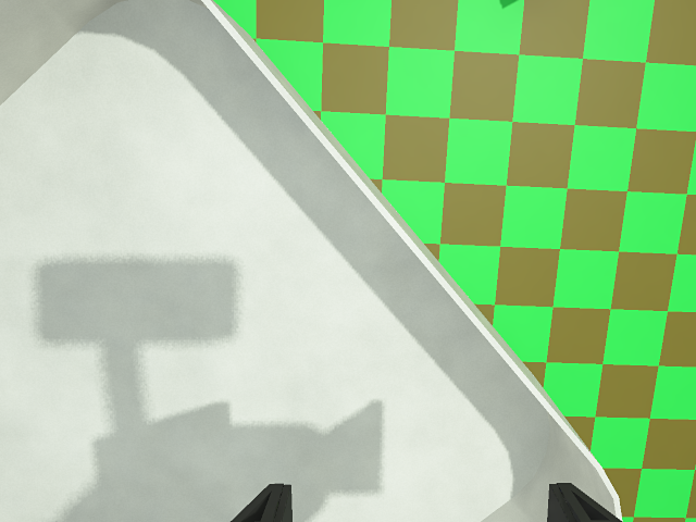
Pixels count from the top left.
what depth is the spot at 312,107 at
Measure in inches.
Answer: 10.3
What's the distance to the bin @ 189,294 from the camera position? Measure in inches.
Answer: 11.0
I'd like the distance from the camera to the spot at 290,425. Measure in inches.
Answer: 11.6
